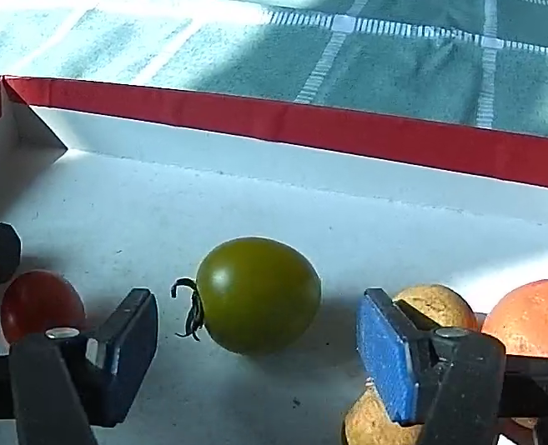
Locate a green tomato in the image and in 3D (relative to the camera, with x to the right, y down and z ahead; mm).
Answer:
(259, 293), at (-3, 17, 149)

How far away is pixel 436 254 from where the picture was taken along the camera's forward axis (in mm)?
214

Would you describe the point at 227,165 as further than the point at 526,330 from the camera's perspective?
Yes

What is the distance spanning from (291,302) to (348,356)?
1.72 inches

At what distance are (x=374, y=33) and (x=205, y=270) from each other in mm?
244

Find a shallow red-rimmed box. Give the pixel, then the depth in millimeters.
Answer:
(348, 122), 229 millimeters

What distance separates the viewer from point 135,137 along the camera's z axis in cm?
25.8

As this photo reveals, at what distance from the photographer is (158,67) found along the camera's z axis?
1.100 ft

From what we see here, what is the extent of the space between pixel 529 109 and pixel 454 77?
4.6 cm

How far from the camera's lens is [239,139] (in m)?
0.243

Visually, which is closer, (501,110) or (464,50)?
(501,110)

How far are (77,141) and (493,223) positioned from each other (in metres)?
0.180

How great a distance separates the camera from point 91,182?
0.254 m

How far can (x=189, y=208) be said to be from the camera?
23.9 centimetres

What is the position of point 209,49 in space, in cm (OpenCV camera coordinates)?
(-3.7, -9.9, 35.0)

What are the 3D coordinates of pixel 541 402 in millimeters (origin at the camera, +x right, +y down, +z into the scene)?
(40, 28, 85)

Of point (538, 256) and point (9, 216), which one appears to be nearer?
point (538, 256)

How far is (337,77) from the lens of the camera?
0.318 m

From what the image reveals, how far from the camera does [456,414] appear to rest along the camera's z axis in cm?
7.4

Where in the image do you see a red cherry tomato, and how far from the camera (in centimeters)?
(40, 302), 17.0 centimeters
